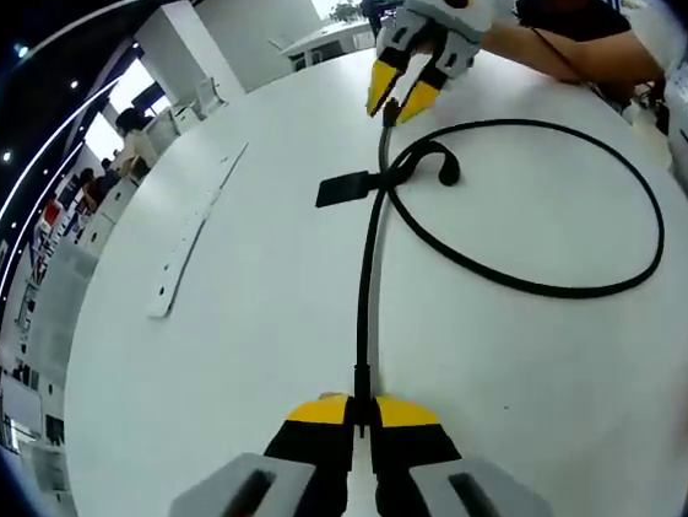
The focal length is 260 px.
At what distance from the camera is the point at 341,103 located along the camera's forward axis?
0.333m

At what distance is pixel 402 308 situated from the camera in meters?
0.142

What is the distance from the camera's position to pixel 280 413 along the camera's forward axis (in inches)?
5.20

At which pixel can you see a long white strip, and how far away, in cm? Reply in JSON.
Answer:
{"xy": [196, 233], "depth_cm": 27.6}

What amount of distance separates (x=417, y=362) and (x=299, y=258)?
112 mm

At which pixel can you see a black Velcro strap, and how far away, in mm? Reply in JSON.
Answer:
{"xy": [342, 189], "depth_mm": 216}

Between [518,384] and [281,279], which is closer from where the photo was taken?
[518,384]

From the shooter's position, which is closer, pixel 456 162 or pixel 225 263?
pixel 456 162

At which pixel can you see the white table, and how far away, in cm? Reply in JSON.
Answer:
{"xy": [252, 338], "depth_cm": 16.8}

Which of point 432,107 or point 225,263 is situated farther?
point 432,107

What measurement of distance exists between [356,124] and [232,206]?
0.565 feet

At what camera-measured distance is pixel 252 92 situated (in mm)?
667

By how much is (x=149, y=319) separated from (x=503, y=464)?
1.127ft

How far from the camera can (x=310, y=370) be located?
5.56 inches

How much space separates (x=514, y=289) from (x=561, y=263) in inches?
1.55

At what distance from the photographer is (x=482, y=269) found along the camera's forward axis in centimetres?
13.1

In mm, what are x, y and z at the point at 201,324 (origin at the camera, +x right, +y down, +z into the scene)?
(-123, 55, 194)

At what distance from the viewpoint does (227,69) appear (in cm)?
306.6

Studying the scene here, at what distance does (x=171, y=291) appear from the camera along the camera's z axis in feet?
0.766

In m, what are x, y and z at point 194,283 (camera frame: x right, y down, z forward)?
(-0.151, 0.023, 0.228)

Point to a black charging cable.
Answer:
(645, 276)
